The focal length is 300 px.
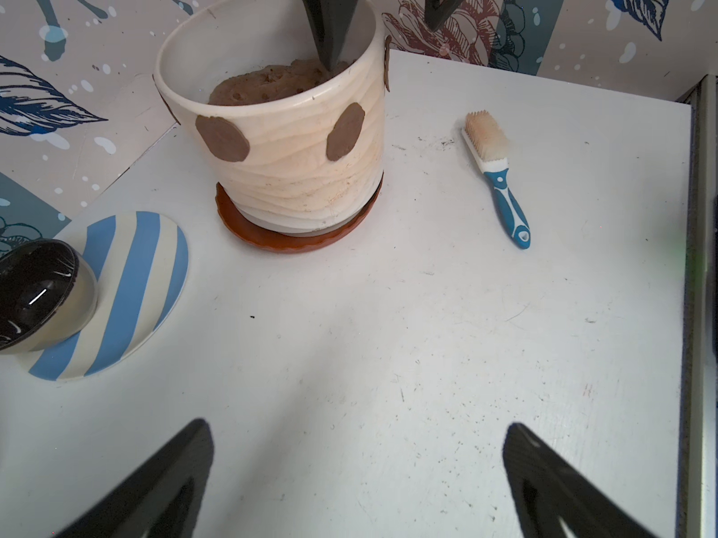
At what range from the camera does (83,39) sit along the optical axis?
1.368 ft

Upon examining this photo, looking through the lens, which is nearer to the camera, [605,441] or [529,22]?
[605,441]

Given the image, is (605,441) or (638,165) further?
(638,165)

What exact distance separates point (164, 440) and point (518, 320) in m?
0.35

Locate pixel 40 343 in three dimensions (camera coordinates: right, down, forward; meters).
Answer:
(-0.309, 0.068, 0.294)

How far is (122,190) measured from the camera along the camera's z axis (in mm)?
443

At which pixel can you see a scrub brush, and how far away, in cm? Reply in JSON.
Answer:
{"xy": [493, 163], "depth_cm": 36.9}

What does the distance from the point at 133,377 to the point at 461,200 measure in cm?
40.5

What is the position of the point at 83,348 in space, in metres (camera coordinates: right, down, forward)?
(-0.295, 0.079, 0.325)

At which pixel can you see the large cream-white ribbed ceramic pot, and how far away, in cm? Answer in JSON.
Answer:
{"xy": [307, 185], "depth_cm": 25.9}

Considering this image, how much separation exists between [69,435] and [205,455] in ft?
1.03

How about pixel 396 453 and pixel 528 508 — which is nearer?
pixel 528 508

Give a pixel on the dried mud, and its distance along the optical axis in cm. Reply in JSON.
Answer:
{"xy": [271, 86], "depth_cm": 30.2}

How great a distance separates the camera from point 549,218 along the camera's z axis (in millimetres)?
348

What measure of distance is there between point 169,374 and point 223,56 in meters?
0.30

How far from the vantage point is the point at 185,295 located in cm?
34.8

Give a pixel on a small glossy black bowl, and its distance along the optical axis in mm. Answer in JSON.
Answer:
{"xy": [21, 298], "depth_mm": 321}

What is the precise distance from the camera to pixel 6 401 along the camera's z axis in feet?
1.02

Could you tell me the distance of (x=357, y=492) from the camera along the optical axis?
9.71 inches

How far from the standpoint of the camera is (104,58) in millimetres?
444

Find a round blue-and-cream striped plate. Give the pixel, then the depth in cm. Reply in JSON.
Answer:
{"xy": [139, 279], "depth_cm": 36.0}

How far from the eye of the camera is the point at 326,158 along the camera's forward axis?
244 mm
